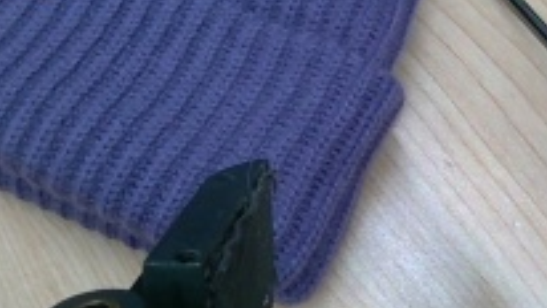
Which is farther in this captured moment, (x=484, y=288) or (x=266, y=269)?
(x=484, y=288)

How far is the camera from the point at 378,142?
155mm

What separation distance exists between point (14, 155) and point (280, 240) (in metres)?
0.07

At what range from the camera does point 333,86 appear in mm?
155

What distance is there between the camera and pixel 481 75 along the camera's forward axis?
0.529 feet

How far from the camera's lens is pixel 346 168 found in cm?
14.7

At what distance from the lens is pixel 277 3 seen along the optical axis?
16.9 centimetres

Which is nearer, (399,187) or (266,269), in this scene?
(266,269)

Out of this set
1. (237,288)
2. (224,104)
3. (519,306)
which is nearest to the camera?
(237,288)

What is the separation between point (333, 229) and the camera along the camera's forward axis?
5.73 inches

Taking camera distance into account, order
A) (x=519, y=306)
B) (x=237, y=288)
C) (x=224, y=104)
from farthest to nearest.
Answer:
(x=224, y=104), (x=519, y=306), (x=237, y=288)

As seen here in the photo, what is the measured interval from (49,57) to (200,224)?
0.339ft

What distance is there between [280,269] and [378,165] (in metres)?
0.04

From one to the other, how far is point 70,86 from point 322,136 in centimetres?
6.8

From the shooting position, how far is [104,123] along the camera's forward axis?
6.18 inches

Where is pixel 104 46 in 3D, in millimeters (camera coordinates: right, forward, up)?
(-44, 166, 29)

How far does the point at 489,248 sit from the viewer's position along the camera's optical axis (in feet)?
0.46

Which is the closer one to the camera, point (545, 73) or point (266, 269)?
point (266, 269)

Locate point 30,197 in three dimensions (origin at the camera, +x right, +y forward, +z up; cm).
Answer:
(-6.3, 16.5, -1.2)

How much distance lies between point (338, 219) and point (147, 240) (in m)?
0.05

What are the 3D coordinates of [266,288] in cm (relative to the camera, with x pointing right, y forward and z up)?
(-0.1, 9.6, -2.2)

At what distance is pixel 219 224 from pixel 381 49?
0.316 ft

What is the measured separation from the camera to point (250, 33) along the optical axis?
16.4cm
